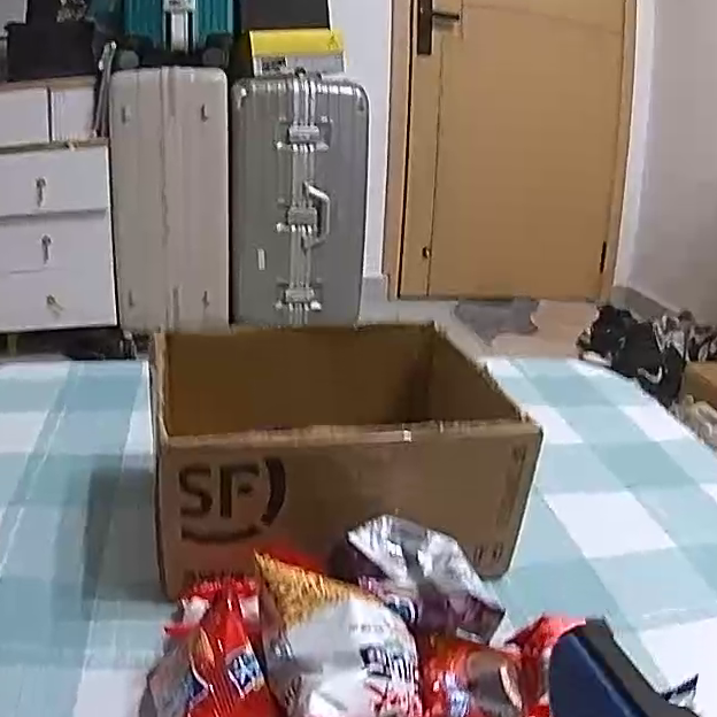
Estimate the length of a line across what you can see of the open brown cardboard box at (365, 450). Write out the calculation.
True size ≈ 26.8 cm
Endpoints: (155, 464), (543, 439)
Apparent size = √((543 - 155)² + (464 - 439)²) = 389 px
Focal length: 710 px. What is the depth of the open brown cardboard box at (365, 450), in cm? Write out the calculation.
Distance from the camera = focal length · true size / apparent size = 710 · 26.8 / 389 = 48.9 cm
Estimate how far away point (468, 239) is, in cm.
277.4
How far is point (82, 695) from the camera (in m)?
0.42
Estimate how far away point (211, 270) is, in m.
2.16
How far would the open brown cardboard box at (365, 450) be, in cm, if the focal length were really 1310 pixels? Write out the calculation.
Distance from the camera = focal length · true size / apparent size = 1310 · 26.8 / 389 = 90.3 cm
